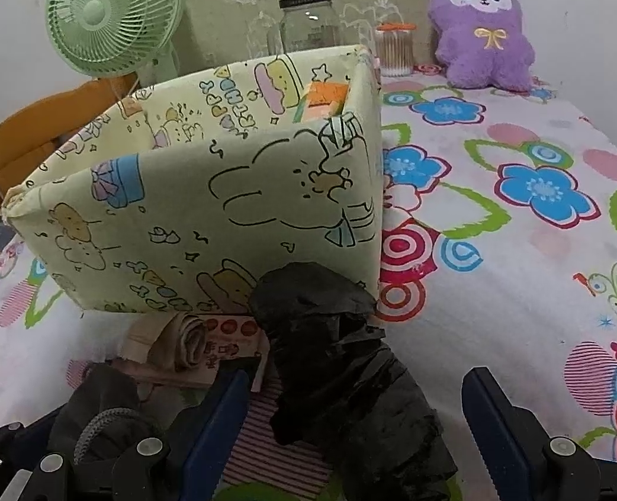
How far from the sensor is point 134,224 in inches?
5.72

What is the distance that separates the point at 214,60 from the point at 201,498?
673 mm

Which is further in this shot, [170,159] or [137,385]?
[137,385]

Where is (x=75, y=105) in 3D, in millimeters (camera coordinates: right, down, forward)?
(-512, -319, 629)

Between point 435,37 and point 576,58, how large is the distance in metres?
0.259

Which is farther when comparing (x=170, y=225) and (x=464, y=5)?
(x=464, y=5)

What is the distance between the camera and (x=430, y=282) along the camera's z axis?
0.180 meters

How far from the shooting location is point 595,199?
20.5 centimetres

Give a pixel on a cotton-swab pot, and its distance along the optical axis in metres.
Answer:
(395, 50), 0.455 metres

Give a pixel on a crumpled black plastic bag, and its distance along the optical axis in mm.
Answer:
[352, 394], 115 mm

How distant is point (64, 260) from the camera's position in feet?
0.550

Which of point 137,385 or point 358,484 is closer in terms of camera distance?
point 358,484

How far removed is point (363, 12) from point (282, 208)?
0.526 m

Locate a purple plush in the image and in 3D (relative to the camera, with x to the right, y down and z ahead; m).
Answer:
(478, 32), at (0.206, -0.287, 0.370)

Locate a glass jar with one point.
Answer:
[307,24]

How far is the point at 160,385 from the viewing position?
163 millimetres

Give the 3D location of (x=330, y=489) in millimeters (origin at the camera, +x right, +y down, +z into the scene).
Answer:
(6, 87, 114)

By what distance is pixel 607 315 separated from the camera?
0.447 ft

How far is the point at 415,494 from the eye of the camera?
0.090 metres

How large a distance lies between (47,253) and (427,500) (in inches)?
8.33

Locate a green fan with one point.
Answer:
(112, 6)

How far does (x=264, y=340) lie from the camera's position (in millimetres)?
165
